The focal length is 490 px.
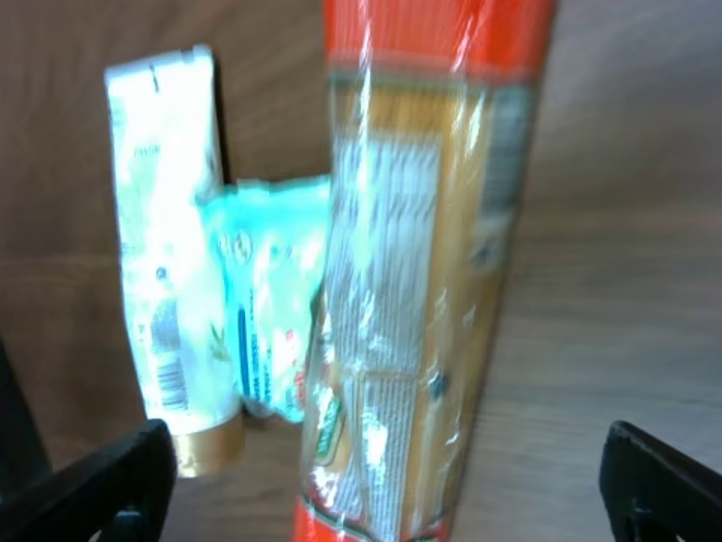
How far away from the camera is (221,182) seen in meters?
0.254

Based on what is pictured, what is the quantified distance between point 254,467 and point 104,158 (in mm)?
216

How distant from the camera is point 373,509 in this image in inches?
7.76

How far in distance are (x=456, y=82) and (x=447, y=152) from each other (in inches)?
0.80

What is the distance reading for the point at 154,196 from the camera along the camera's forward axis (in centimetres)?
25.3

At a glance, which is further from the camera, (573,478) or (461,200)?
(573,478)

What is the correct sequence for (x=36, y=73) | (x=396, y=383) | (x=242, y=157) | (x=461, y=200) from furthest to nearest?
(x=36, y=73) > (x=242, y=157) > (x=396, y=383) > (x=461, y=200)

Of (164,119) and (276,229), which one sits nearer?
(276,229)

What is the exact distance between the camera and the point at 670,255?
0.542 feet

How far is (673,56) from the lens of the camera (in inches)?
5.91

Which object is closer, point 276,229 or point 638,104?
point 638,104

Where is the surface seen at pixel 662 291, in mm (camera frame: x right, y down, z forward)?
(109, 7, 170)

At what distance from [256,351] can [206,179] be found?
0.090 metres

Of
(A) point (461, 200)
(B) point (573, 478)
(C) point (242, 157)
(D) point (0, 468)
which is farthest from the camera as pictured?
(D) point (0, 468)

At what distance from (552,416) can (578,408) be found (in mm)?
12

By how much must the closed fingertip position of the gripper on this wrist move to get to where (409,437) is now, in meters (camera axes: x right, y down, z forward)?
(0.014, 0.029, 0.090)

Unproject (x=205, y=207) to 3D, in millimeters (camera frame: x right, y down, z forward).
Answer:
(-77, -32, 245)

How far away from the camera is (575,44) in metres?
0.163

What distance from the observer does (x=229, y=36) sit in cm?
23.5

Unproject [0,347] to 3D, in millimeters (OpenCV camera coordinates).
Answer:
(-326, 69, 456)

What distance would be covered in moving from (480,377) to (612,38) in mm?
142

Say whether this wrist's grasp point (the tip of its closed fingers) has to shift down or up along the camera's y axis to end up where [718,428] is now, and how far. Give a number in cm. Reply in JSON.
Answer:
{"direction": "down", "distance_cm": 2.4}

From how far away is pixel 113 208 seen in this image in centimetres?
31.8

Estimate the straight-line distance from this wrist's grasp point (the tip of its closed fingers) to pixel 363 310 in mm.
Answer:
77

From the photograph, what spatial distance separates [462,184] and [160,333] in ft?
0.577

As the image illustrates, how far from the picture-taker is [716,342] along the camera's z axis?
0.165 m

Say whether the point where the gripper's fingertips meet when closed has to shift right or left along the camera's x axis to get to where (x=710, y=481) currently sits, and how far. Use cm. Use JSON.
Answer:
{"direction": "right", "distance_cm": 4.5}
